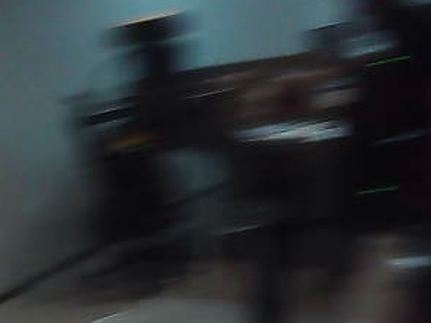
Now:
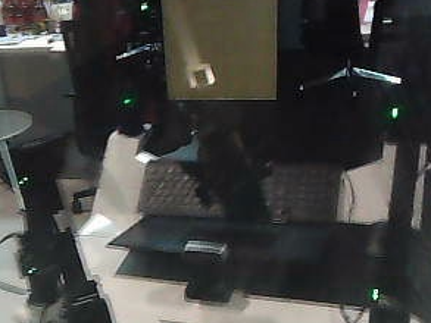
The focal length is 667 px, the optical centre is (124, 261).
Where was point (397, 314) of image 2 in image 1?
out of view
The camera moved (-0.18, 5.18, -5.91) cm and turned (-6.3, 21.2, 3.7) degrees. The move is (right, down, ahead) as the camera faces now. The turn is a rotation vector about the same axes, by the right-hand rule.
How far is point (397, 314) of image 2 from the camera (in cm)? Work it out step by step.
Match in image 1: out of view, so can't triangulate
Depth by eye ≈ 108.7 cm
